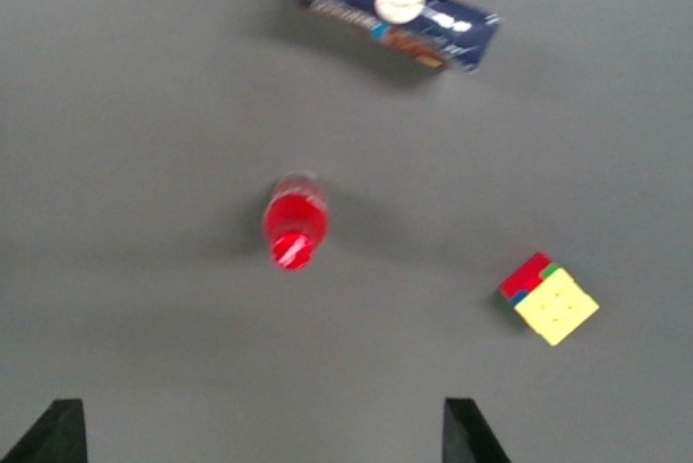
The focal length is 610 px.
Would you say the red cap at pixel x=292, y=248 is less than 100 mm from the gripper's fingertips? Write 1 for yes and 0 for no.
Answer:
0
